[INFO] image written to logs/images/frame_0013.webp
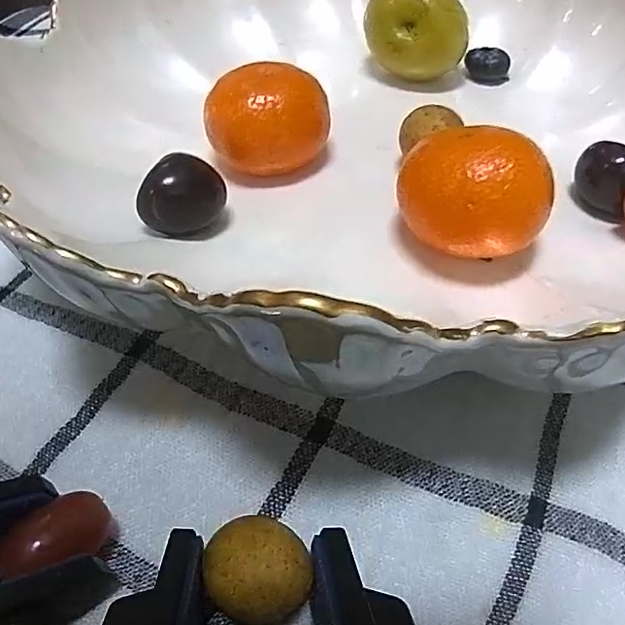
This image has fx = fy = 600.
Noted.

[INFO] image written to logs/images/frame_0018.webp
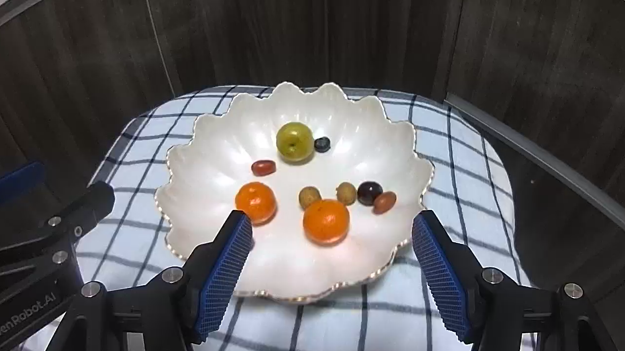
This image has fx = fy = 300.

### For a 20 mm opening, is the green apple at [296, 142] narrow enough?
Nope

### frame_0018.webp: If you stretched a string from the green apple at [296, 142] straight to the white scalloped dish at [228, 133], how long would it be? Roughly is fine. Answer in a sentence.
Taking depth into account, the green apple at [296, 142] and the white scalloped dish at [228, 133] are 93 mm apart.

